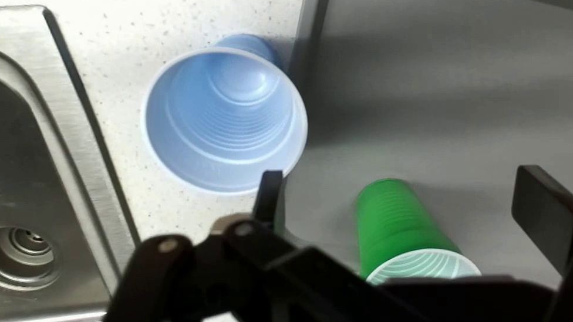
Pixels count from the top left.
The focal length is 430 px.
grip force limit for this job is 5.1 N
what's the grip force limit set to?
5.1 N
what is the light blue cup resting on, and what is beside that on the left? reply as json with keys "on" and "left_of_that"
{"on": "speckled counter", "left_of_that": "metal sink"}
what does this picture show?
a black gripper is over a speckled counter and a gray surface, with a couple of plastic cups lying around and part of a metal sink at the left.
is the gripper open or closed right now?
it's open
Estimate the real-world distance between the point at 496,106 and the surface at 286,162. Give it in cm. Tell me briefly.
About 21.8 cm, straight-line.
